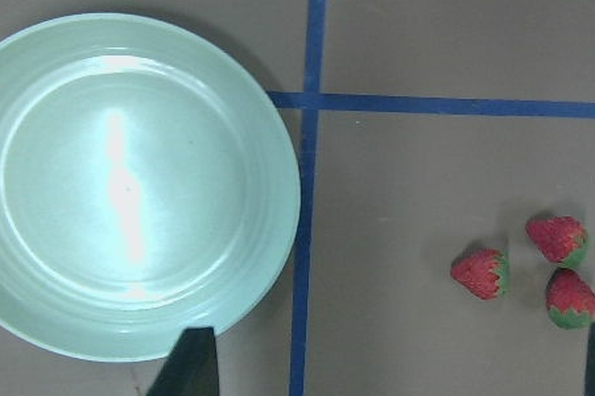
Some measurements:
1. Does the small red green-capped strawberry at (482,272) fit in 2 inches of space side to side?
yes
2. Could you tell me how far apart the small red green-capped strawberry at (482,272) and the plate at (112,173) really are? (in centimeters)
22.9
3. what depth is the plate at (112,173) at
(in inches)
14.0
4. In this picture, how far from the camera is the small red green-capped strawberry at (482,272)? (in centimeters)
38.4
